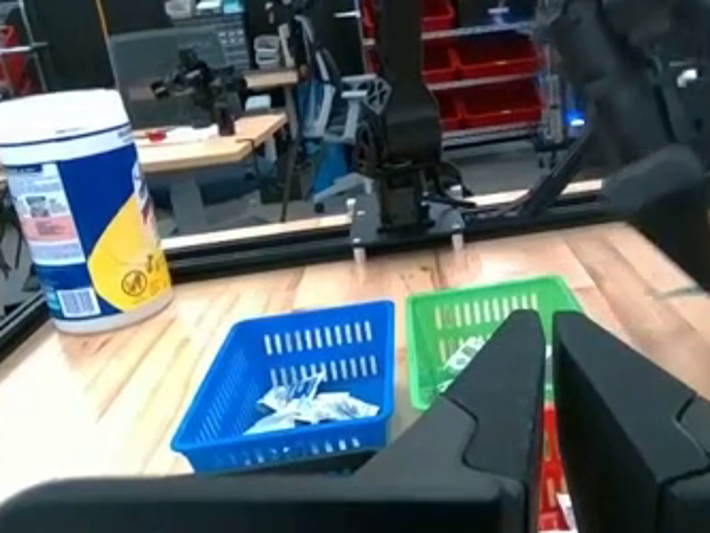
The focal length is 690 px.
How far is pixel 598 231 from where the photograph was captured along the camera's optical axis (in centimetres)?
70.9

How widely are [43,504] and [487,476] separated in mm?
33

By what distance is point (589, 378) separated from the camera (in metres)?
0.08

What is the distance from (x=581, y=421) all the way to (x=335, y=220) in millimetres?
730

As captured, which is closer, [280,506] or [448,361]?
[280,506]

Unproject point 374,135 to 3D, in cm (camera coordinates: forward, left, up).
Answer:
(70.8, -2.1, 13.4)

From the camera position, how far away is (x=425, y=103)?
0.69 metres

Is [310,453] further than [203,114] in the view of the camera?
No

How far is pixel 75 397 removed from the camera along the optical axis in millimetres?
557

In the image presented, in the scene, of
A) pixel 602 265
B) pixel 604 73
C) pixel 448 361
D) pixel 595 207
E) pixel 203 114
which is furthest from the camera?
pixel 203 114

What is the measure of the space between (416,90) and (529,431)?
0.65 m

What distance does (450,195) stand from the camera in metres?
0.77

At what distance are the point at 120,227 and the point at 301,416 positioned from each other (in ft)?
0.99

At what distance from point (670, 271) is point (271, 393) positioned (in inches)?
13.96

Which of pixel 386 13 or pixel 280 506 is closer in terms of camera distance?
pixel 280 506

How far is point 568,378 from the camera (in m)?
0.09

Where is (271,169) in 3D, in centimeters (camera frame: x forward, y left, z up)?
(217.5, 24.2, 29.7)

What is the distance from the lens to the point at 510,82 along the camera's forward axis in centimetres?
328.9

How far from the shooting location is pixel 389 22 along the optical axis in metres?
0.65

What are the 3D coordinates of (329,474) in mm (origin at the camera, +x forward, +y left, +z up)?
(349, 11, -101)

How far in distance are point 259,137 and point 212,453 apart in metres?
1.66

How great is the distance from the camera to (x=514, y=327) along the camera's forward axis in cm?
9.7

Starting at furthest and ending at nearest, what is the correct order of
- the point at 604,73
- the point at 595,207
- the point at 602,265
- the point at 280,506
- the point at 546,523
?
the point at 595,207, the point at 602,265, the point at 604,73, the point at 546,523, the point at 280,506
